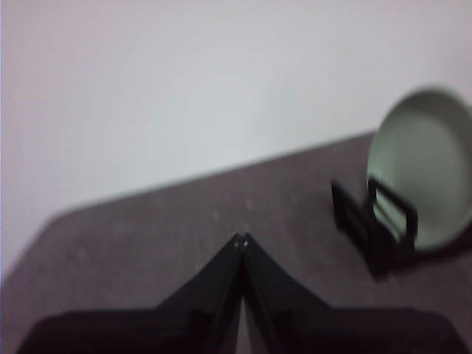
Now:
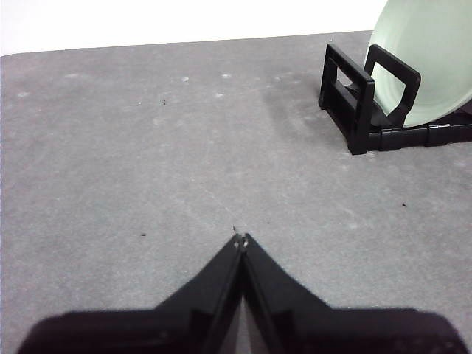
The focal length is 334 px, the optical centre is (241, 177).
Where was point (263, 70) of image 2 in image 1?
[281, 195]
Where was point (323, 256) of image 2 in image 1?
out of view
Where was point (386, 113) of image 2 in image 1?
[397, 237]
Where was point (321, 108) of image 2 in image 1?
[339, 231]
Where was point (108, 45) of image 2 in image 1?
[147, 188]
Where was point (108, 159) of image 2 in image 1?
hidden
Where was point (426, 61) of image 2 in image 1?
[420, 185]
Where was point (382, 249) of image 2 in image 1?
out of view
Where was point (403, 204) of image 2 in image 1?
hidden
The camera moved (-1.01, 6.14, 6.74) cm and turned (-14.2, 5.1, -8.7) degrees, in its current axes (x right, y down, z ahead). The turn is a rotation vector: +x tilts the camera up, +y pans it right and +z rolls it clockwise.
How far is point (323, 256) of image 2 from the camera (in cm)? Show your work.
Match in image 1: out of view, so can't triangulate
Depth ≈ 24.2 cm
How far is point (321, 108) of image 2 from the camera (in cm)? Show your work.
Match in image 1: (339, 231)
Lens distortion: small
With the camera's turn undone = (339, 231) rotated by (14.2, -5.1, 8.7) degrees = (304, 159)
Shift in y = 159 − 108 = 51 px
Pixels from centre = 159 − 177 = -18 px
Depth = (focal length × move down − pixels from centre × move ahead) ÷ shift = (334 × 6.14 − (-18) × 6.74) ÷ 51 = (2050.76 − (-121.32)) ÷ 51 = 2172.08 ÷ 51 = 42.6 cm
